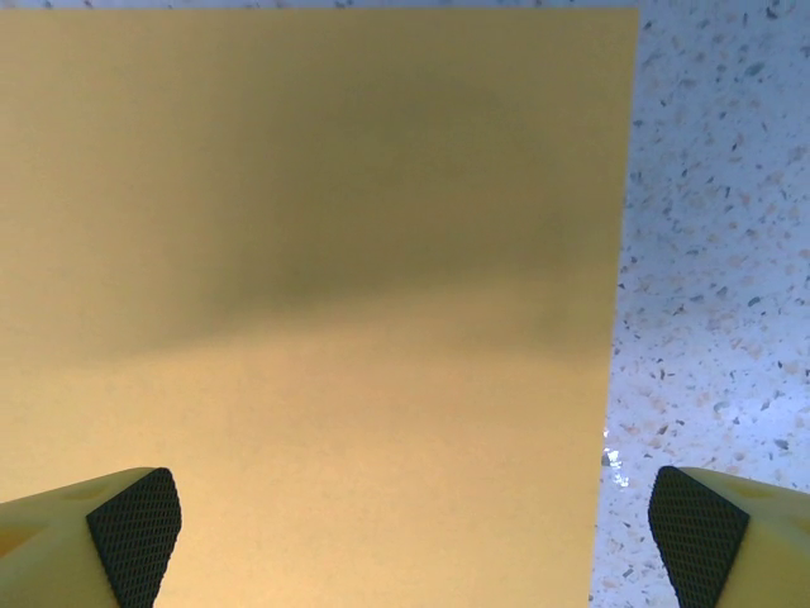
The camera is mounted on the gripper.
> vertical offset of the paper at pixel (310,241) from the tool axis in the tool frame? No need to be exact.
Up by 3 cm.
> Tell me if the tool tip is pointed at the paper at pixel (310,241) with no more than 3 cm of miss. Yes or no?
No.
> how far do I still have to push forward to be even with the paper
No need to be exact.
6 cm.
